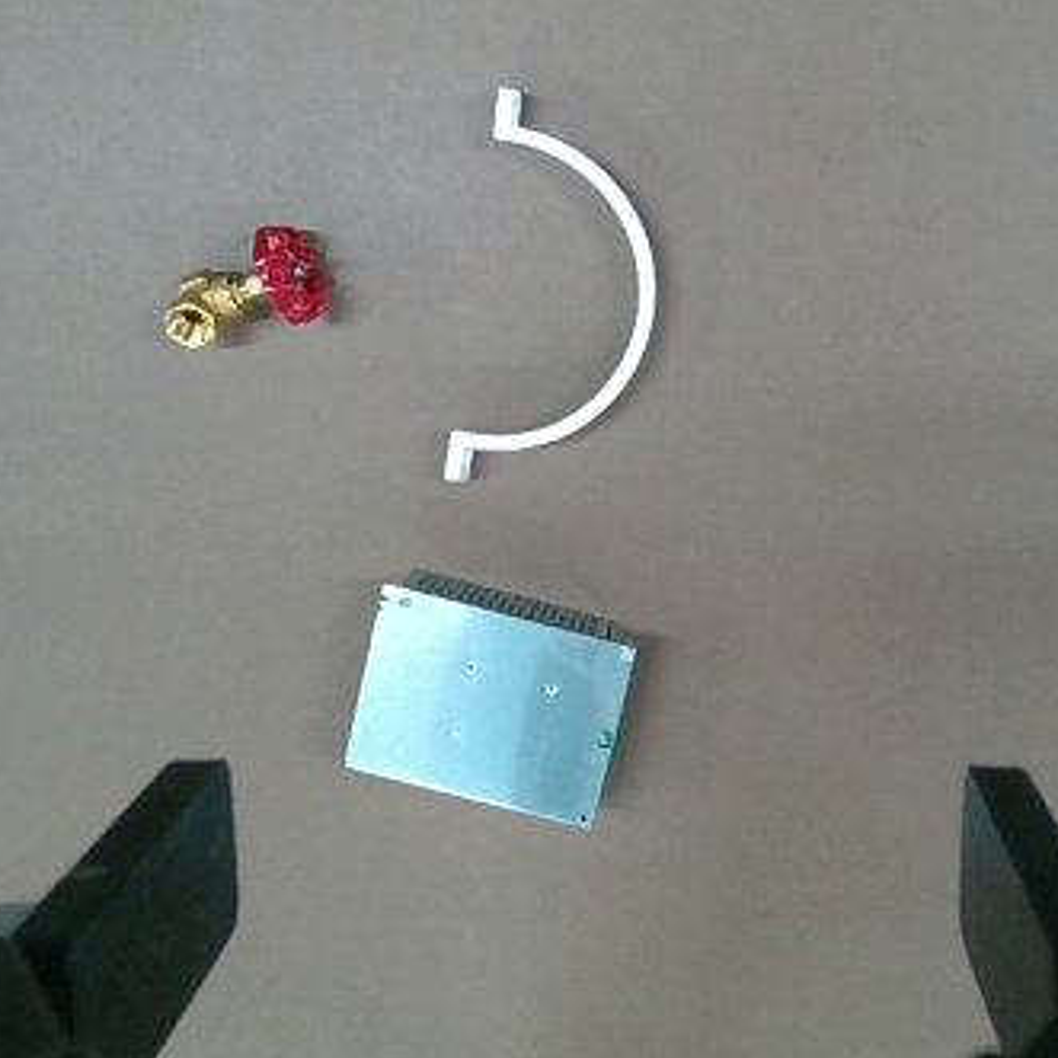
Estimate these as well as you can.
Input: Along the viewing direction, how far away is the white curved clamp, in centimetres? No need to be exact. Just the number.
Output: 61
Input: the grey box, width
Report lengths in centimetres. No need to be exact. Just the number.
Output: 13
